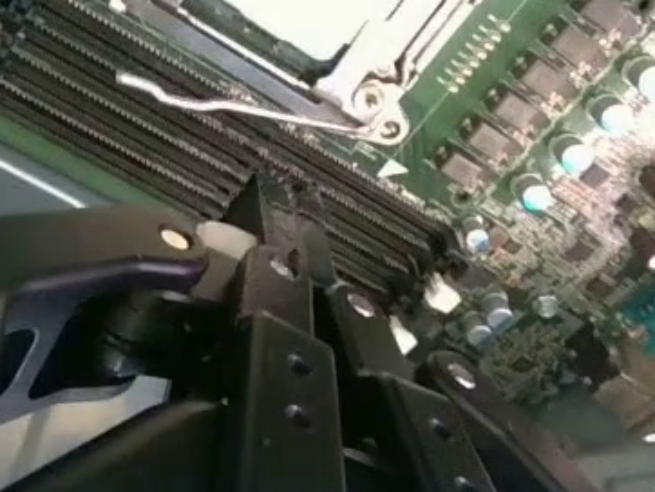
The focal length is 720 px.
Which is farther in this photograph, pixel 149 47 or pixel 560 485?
pixel 149 47

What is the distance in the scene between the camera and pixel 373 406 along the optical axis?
101 mm

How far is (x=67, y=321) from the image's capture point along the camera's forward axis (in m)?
0.102

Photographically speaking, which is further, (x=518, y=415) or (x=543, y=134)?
(x=543, y=134)

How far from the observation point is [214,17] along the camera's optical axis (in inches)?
7.02

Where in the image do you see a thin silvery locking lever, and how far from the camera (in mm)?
(230,102), 193 mm

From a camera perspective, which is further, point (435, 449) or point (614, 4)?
point (614, 4)

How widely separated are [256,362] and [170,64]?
120 millimetres

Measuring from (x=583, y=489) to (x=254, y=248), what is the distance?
0.203 feet

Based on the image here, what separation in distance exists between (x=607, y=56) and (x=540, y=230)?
0.054 meters

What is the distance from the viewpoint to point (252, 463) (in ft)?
0.233

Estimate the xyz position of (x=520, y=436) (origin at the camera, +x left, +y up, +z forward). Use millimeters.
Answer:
(-29, -29, 113)

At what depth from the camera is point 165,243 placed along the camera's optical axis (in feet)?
0.349

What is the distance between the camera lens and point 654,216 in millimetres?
227

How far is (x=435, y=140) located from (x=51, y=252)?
5.40 inches

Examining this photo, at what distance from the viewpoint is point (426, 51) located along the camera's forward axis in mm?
186

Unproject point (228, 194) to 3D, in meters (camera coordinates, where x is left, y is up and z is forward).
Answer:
(0.029, 0.015, 0.207)

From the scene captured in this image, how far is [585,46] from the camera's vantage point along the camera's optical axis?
0.614 feet
